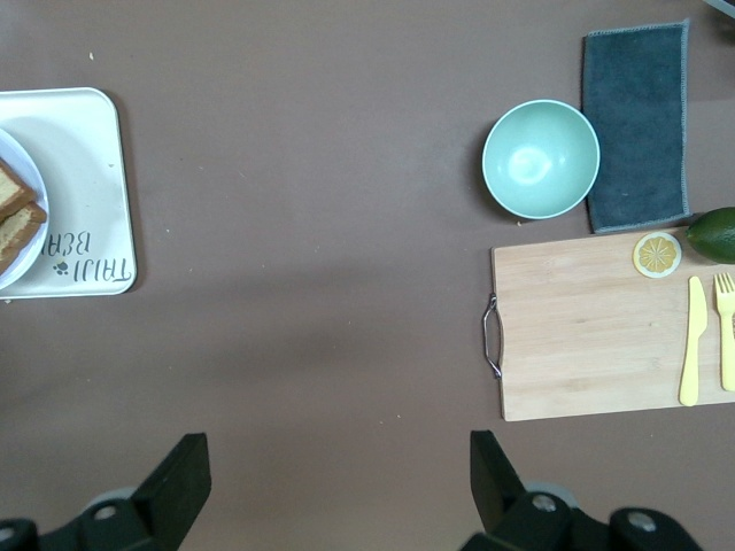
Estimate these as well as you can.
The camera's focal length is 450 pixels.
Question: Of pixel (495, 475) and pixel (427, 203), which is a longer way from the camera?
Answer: pixel (427, 203)

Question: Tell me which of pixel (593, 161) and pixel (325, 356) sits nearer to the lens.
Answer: pixel (593, 161)

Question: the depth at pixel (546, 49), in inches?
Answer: 21.1 inches

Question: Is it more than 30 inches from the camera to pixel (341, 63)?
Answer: no

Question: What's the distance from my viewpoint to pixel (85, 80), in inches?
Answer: 22.1 inches

